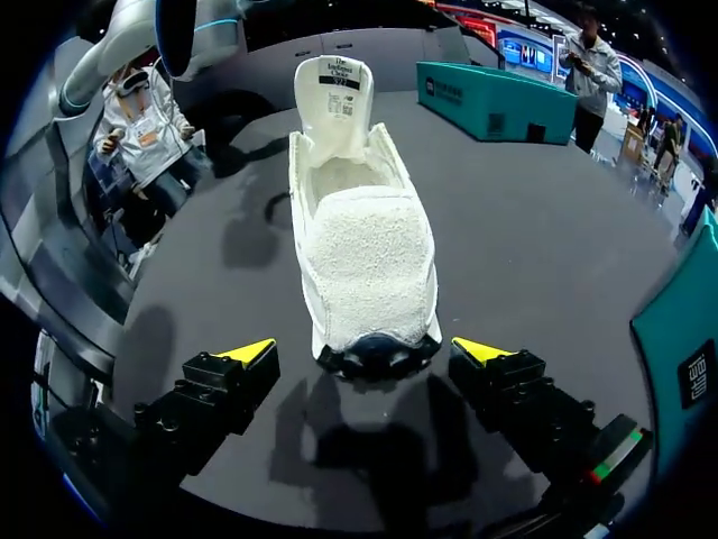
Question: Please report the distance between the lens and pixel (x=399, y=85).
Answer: 83 inches

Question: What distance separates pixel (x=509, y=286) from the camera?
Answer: 7 inches

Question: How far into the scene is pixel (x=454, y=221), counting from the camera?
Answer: 9 inches

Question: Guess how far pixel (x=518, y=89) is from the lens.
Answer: 11 inches

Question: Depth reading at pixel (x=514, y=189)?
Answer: 11 inches

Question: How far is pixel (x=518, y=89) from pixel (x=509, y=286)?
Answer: 15 inches

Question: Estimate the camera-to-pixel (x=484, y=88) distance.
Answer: 12 inches

